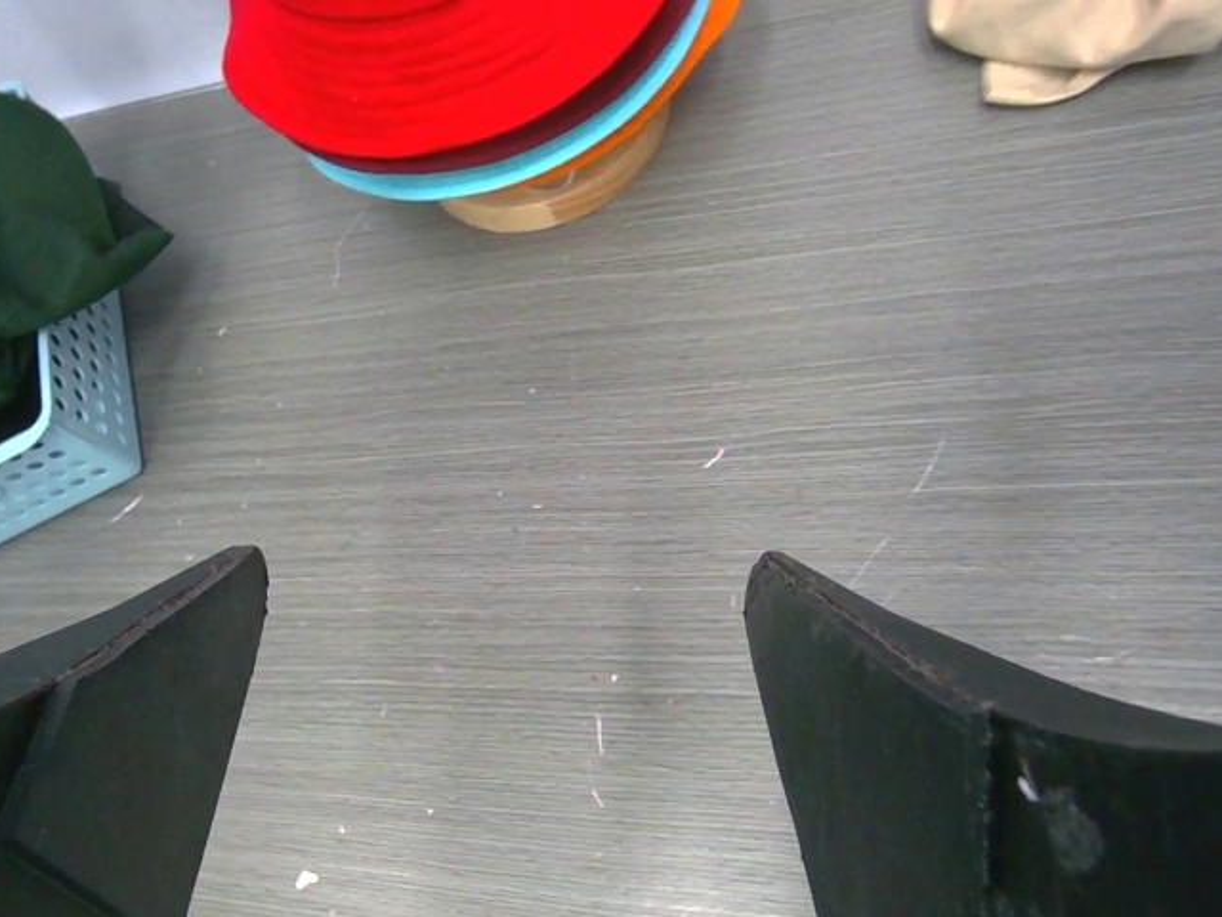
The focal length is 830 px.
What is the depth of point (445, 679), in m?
0.392
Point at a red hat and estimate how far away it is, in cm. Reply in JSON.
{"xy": [375, 77], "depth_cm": 33.4}
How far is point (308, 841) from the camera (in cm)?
38.5
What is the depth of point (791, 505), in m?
0.372
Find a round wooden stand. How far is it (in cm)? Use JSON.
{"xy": [527, 209], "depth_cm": 45.3}
